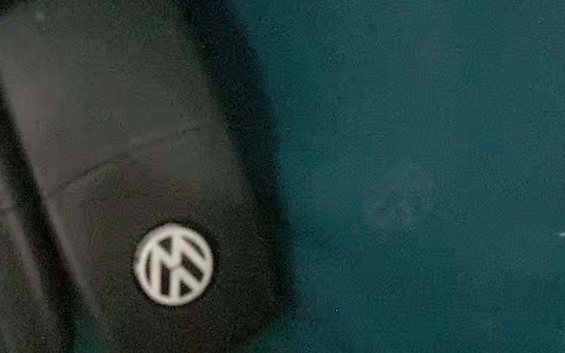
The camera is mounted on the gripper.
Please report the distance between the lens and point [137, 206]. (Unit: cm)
Depth: 7.1 cm.

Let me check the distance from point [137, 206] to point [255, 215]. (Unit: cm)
It comes to 1.9 cm.

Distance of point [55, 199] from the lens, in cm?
Somewhere near 6.7 cm.

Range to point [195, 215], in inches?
It's about 2.9 in away.

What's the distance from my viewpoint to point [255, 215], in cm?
7.9 cm from the camera.

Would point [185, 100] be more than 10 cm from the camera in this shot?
no

